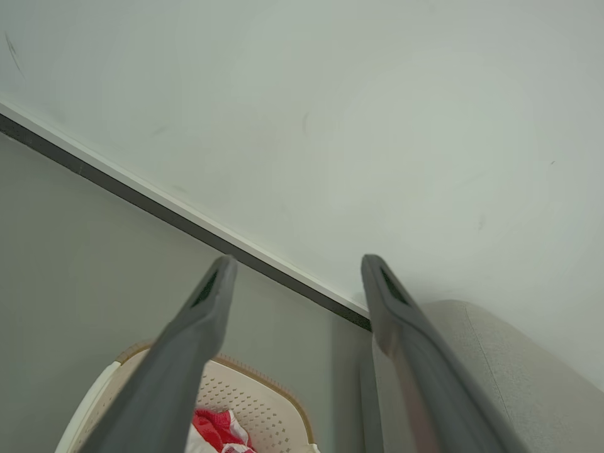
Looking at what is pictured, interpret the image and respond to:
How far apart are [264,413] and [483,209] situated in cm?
57.1

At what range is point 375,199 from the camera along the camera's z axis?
644mm

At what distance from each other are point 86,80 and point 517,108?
73.6cm

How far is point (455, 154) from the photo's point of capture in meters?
0.577

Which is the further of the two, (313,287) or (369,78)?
(313,287)

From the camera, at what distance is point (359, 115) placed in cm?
54.3

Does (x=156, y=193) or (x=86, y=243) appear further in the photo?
(x=156, y=193)

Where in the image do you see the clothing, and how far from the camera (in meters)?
[212, 427], 0.434 meters

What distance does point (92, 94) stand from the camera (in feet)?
1.762

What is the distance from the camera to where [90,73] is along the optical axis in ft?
1.692

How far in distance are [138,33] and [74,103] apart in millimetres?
189

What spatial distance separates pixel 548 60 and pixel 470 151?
167mm

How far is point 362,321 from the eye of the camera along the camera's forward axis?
88.7cm

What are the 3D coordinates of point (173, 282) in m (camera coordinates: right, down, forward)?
(-0.262, 0.115, 0.616)

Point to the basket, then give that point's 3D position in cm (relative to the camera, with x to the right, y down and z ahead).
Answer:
[266,402], at (-5.4, 26.8, 45.2)

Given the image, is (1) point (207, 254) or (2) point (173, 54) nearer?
(2) point (173, 54)

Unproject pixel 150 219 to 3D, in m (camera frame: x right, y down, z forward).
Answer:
(-0.338, -0.016, 0.674)

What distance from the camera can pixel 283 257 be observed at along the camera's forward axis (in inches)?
29.84

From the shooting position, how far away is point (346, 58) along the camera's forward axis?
1.611 feet
